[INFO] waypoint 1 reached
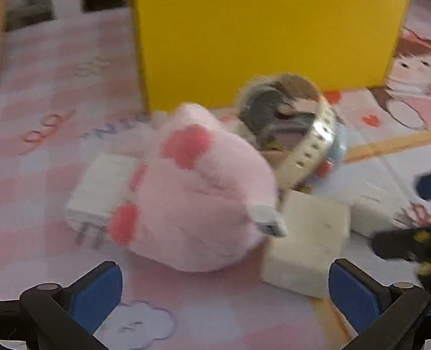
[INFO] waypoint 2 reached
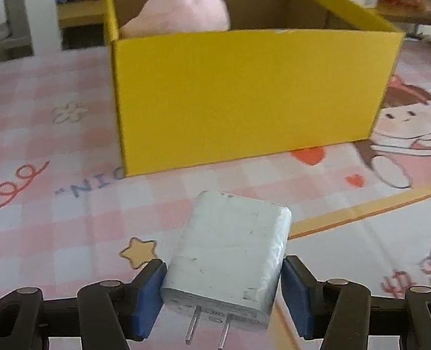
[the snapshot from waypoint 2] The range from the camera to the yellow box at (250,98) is twenty-eight centimetres.
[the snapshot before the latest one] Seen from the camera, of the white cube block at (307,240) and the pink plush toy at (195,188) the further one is the white cube block.
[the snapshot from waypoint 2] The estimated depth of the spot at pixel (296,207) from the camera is twenty-nine centimetres.
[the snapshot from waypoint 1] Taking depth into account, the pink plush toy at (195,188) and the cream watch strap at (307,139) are nine centimetres apart.
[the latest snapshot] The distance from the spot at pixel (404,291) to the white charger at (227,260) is seventeen centimetres.
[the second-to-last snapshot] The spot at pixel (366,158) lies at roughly twenty-nine centimetres from the camera.
